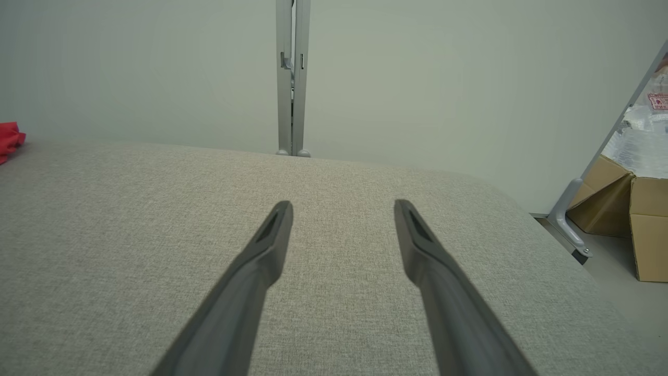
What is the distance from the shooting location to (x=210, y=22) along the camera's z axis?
542 millimetres

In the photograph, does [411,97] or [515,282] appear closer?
[515,282]

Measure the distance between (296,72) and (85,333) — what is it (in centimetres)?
58.8

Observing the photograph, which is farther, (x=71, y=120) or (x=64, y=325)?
(x=71, y=120)

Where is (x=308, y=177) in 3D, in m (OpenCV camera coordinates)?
(-0.033, -0.013, 0.360)

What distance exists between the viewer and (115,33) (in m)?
0.540

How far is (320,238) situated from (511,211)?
28.6 cm

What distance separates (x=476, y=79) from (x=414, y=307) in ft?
2.143

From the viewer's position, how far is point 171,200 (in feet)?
0.915

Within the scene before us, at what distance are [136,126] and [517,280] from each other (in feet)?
2.758

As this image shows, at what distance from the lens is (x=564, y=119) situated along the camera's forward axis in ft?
2.365

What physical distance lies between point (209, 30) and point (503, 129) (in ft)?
2.639

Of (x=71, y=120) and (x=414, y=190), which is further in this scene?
(x=71, y=120)

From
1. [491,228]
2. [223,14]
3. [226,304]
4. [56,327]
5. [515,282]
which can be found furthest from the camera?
[223,14]

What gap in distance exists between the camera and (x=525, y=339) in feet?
0.655

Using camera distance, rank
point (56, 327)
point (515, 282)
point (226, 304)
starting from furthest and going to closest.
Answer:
point (515, 282) > point (56, 327) > point (226, 304)

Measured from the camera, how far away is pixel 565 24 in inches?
23.08

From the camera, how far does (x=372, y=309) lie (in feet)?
0.672

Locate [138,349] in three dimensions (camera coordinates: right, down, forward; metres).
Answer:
(-0.124, 0.104, 0.158)

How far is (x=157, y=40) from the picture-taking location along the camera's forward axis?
0.556 m

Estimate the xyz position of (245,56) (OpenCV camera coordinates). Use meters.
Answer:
(-0.200, -0.299, 0.583)

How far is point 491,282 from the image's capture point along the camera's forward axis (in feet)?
0.809

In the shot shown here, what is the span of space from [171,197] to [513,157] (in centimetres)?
90.2
